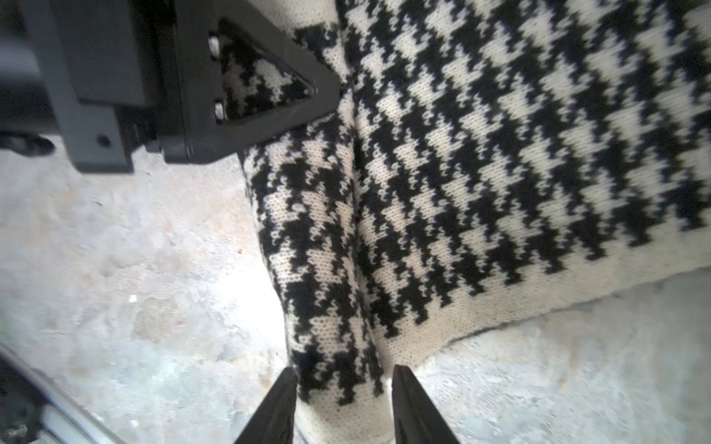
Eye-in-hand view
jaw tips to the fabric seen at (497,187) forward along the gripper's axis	3.0 inches
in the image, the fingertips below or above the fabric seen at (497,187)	below
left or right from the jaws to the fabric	right
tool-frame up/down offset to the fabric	up by 1.8 inches
